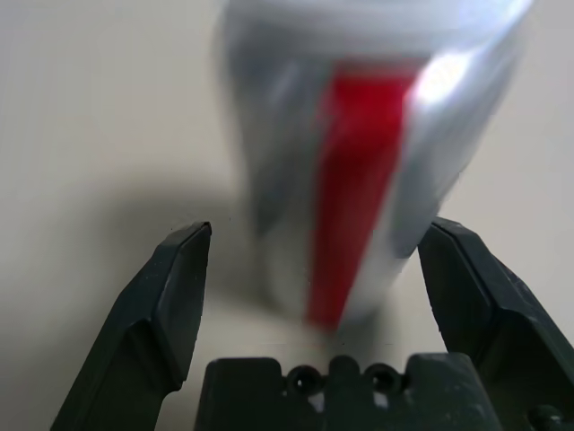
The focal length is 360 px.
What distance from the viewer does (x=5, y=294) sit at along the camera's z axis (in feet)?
0.475

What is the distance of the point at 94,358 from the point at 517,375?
0.086m

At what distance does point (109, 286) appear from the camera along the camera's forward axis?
0.477 ft

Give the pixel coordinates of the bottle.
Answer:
(359, 153)

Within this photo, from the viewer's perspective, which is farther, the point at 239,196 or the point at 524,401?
the point at 239,196

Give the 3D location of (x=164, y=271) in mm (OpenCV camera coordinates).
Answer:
(-32, 14, 91)

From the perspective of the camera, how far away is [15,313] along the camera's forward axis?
0.140m

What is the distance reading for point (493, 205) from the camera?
0.547ft

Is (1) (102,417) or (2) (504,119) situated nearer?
(1) (102,417)

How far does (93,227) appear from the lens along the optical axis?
161mm

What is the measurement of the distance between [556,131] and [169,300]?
21.8 centimetres

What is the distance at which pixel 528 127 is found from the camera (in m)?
0.195

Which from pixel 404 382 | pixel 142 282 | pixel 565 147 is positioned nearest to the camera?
pixel 404 382

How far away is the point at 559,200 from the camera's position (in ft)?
0.550

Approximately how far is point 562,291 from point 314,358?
0.347ft

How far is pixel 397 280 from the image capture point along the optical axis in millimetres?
147

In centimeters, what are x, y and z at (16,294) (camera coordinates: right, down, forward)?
(-11.3, 3.2, 14.4)

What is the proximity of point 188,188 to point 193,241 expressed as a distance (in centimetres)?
6.9
